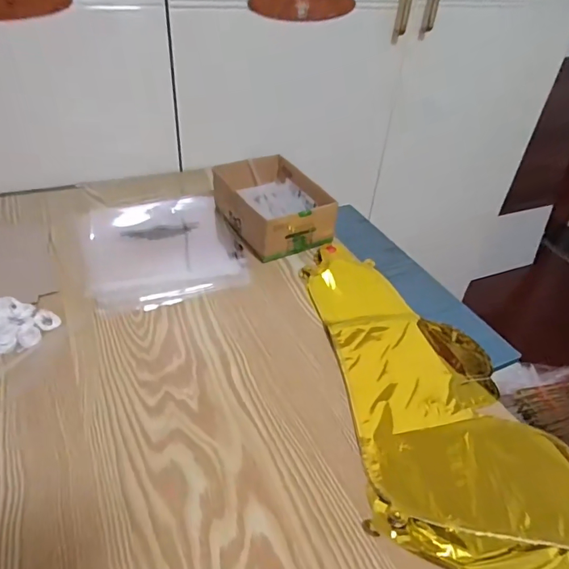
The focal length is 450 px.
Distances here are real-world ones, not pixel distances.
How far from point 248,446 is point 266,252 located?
0.28m

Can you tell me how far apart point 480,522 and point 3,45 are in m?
0.86

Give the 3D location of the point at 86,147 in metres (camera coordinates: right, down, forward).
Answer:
(-0.361, -0.249, 0.822)

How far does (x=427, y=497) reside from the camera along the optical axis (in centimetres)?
39.0

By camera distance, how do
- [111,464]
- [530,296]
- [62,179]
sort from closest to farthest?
[111,464], [62,179], [530,296]

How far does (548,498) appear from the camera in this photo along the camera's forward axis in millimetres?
394

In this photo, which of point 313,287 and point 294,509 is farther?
point 313,287

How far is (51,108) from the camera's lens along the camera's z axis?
0.76 m

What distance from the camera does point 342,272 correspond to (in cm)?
63.4

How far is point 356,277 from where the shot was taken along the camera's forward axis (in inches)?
24.79

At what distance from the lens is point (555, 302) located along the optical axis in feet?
6.48

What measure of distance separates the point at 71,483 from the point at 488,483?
0.36 meters

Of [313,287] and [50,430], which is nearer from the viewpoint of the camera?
[50,430]

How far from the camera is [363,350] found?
51.3 cm

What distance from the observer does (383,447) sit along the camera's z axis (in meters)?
0.42

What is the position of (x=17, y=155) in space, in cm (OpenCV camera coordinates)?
(-45.6, -21.9, 76.9)

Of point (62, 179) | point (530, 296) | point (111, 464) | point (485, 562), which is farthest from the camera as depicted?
point (530, 296)

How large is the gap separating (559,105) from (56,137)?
199.4 cm

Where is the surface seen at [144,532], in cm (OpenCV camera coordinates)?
(-11.2, 19.8, 35.9)

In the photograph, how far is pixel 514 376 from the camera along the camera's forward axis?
0.87 meters

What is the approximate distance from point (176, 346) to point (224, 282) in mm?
127

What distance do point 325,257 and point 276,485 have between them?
34.7cm
